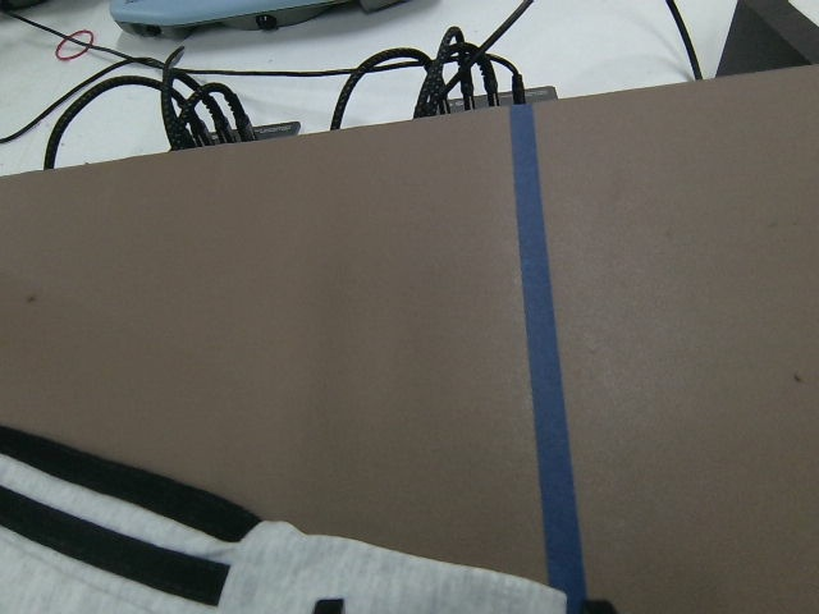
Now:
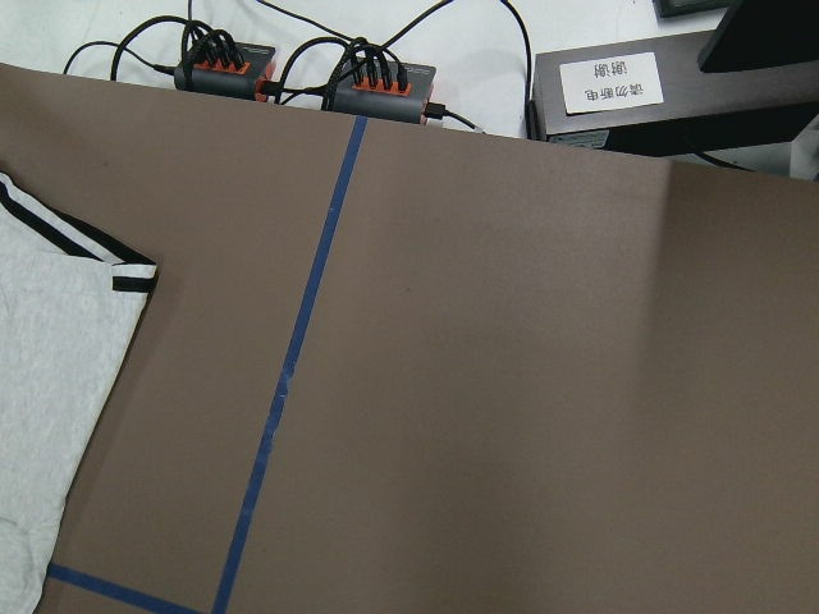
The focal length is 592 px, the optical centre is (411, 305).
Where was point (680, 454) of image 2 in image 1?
out of view
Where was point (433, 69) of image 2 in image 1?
[551, 89]
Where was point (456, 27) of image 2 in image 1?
[552, 47]
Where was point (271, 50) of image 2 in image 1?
[295, 124]
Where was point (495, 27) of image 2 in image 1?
[609, 34]
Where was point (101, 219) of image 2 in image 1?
[20, 406]
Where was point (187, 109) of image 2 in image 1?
[183, 175]
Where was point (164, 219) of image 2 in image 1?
[159, 373]
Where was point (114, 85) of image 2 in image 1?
[46, 174]
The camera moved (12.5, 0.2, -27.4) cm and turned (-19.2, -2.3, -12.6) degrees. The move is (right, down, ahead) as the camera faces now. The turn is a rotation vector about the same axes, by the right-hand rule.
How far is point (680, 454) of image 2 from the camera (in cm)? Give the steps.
Same point in image 1: out of view, so can't triangulate
Depth by eye ≈ 39.9 cm
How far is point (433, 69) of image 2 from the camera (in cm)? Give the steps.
Same point in image 1: (551, 89)
Lens distortion: small
Without the rotation = (551, 89) rotated by (19.2, 2.3, 12.6) degrees = (686, -131)
Disparity in x = 686 - 433 = 253 px
Pixels from centre = 686 - 411 = 275 px
Depth = (focal length × move right - pixels from centre × move ahead) / disparity = (592 × 12.5 - 275 × (-27.4)) / 253 = (7400 - (-7535)) / 253 = 14935 / 253 = 59.0 cm
